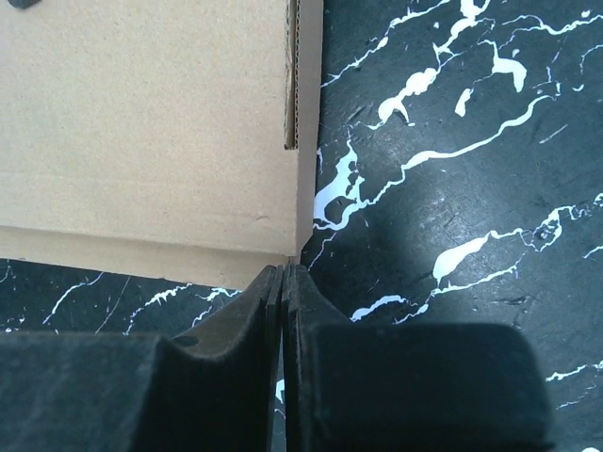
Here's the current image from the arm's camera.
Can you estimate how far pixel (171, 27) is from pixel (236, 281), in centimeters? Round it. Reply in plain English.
I'd say 11 cm.

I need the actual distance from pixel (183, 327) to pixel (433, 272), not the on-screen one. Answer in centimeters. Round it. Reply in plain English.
~13 cm

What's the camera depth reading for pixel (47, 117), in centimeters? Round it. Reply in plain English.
About 17 cm.

